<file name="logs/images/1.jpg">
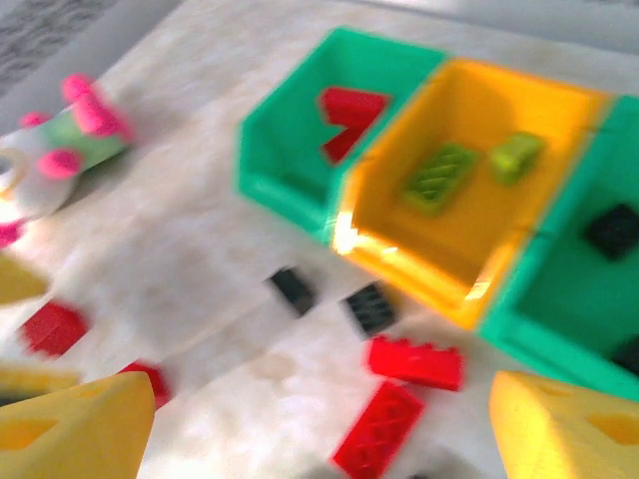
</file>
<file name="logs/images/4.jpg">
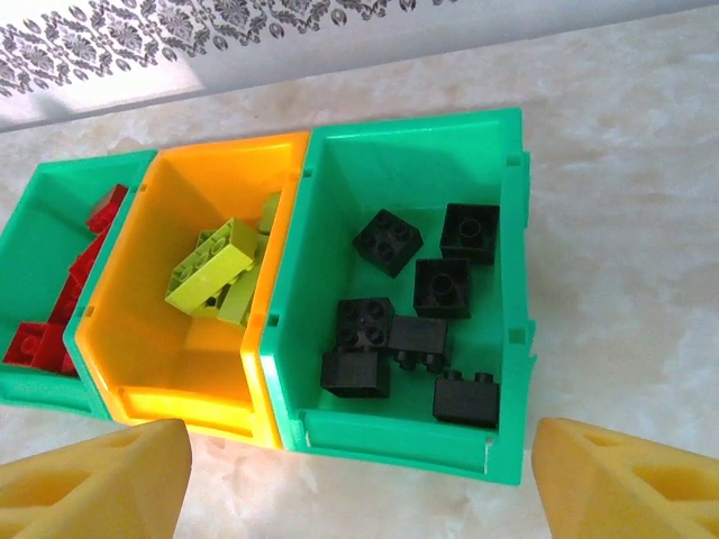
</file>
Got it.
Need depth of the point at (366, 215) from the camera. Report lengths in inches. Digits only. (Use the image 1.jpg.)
12
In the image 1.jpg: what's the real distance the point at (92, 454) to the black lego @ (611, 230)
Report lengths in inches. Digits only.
13
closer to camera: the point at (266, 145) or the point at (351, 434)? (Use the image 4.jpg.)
point at (351, 434)
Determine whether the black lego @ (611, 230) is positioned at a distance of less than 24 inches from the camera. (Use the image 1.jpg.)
yes
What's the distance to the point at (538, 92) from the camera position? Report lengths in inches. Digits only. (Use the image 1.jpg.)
11
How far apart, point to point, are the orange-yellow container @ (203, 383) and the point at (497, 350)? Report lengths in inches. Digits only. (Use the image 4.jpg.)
8
